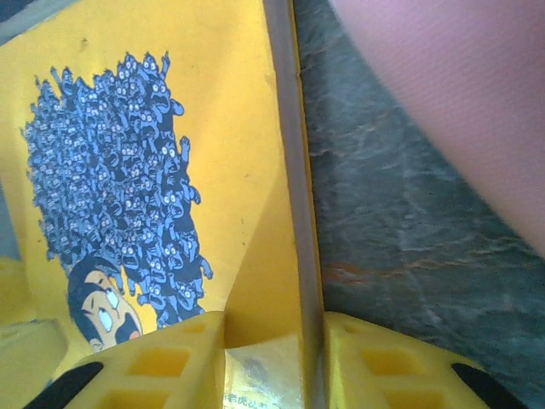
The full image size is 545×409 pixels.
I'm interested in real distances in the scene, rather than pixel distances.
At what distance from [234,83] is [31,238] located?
11.9 cm

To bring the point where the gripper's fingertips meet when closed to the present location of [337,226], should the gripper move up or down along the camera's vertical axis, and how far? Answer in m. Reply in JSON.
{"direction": "up", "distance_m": 0.029}

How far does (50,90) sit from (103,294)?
74 millimetres

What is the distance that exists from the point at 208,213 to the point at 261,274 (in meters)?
0.021

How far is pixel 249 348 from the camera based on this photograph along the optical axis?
0.091 metres

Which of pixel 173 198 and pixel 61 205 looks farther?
pixel 61 205

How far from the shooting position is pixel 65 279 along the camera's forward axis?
13.2 cm

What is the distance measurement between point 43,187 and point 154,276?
62 mm

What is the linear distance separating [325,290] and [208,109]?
0.186ft

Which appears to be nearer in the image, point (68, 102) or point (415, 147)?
point (415, 147)

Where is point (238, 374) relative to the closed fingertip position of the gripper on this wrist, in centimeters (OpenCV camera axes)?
(-1.1, 1.4, 0.1)

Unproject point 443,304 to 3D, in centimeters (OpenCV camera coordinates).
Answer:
(3.8, 2.4, 7.6)

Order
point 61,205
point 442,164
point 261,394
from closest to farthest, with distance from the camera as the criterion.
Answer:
point 442,164, point 261,394, point 61,205

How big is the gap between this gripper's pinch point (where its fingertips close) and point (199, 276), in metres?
0.026

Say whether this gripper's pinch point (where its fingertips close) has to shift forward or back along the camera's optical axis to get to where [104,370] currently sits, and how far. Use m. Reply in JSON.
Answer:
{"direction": "back", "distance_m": 0.032}

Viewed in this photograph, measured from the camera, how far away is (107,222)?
111 millimetres

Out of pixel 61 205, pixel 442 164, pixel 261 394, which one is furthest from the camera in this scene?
pixel 61 205

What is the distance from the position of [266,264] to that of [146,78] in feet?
0.199

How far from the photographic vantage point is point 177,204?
9.4 centimetres

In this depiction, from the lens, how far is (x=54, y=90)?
0.112m

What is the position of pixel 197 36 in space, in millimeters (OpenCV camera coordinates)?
(-19, -41, 81)

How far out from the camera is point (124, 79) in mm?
96

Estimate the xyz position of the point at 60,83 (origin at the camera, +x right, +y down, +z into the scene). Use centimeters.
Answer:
(-7.2, -4.0, 11.0)

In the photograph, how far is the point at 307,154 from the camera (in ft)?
0.274

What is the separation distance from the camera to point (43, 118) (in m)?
0.118

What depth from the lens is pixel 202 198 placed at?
0.292 ft
